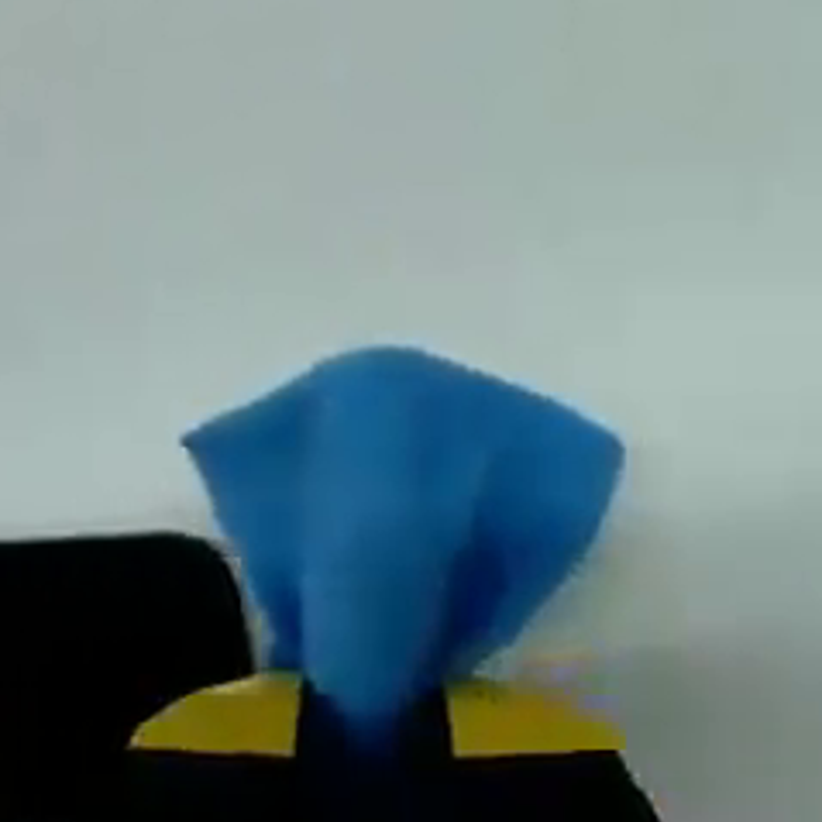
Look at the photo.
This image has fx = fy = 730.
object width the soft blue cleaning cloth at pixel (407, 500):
2 inches
